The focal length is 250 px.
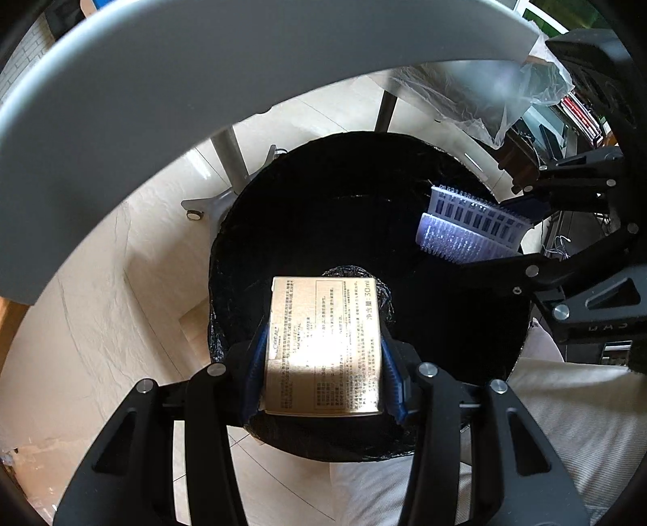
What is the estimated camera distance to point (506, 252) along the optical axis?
8.9cm

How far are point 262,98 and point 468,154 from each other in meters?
1.337

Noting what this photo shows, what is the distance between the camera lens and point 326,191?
0.174 metres

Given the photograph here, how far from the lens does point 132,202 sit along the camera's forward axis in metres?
0.879

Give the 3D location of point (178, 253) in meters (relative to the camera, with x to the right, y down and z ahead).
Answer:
(-0.519, -0.044, 0.805)

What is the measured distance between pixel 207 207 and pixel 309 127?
2.078 feet

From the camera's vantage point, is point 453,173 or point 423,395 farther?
point 453,173

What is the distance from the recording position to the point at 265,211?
0.516ft

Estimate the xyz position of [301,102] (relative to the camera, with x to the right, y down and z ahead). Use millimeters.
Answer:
(-104, -856, 1101)

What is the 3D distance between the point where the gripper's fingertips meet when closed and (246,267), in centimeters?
5.9

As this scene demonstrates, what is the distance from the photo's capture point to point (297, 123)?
3.382 feet

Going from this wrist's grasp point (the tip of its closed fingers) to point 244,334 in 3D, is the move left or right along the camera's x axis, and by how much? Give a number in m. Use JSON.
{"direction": "left", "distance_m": 0.044}

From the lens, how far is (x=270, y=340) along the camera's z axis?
92 mm

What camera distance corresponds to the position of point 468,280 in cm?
10.1

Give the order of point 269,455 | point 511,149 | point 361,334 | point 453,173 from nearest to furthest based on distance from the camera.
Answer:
point 361,334 < point 453,173 < point 511,149 < point 269,455

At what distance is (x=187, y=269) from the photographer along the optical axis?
2.598 ft

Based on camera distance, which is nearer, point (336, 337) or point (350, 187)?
point (336, 337)

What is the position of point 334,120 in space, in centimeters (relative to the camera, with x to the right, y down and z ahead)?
(6.4, -69.3, 104.5)

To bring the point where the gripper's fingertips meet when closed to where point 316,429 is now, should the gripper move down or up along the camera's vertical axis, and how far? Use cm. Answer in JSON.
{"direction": "down", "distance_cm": 5.4}

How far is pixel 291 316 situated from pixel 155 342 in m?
0.880

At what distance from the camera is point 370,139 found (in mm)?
164

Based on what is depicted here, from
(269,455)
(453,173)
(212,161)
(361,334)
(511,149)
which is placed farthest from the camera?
(212,161)

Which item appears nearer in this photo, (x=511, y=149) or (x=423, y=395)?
(x=423, y=395)

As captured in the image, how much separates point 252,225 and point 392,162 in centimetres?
11.4

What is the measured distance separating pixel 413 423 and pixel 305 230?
0.459ft

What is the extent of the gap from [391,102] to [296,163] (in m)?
0.705

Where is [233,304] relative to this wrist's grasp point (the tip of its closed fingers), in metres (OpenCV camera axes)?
(-0.050, -0.012, 0.005)
